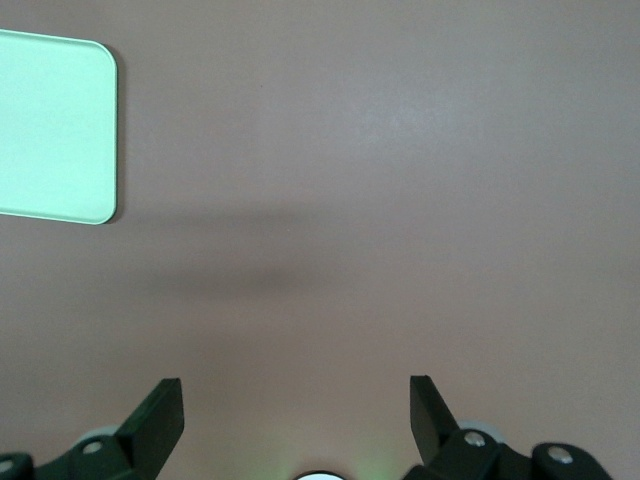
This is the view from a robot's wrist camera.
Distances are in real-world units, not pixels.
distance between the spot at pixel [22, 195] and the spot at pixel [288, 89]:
17.6 inches
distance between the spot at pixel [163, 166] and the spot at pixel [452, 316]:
19.9 inches
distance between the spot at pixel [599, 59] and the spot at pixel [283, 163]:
18.3 inches
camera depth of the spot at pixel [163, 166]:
22.9 inches
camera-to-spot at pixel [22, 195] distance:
23.5 inches
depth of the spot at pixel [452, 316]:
24.2 inches
